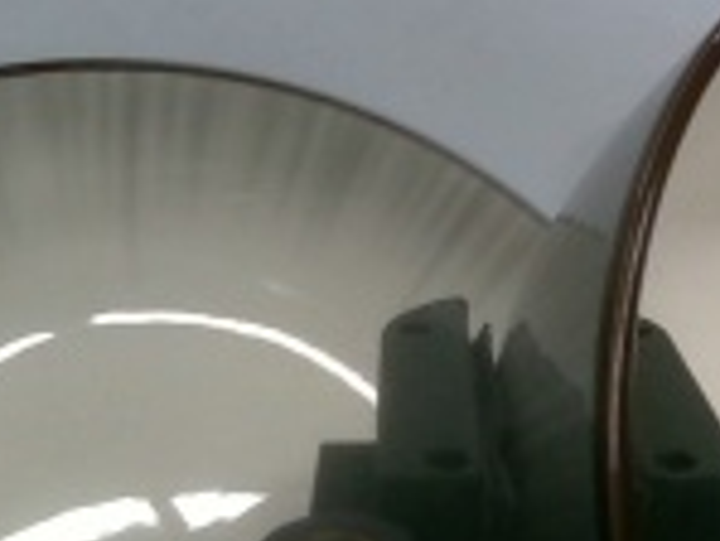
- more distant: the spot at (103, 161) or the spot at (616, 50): The spot at (616, 50).
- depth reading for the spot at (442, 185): 7.1 inches.
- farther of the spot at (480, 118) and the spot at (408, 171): The spot at (480, 118).
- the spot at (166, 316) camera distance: 7.2 inches.
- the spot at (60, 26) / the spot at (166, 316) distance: 2.4 inches.
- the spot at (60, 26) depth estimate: 8.0 inches.
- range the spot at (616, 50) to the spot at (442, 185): 3.6 inches.
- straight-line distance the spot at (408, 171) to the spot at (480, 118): 2.1 inches.
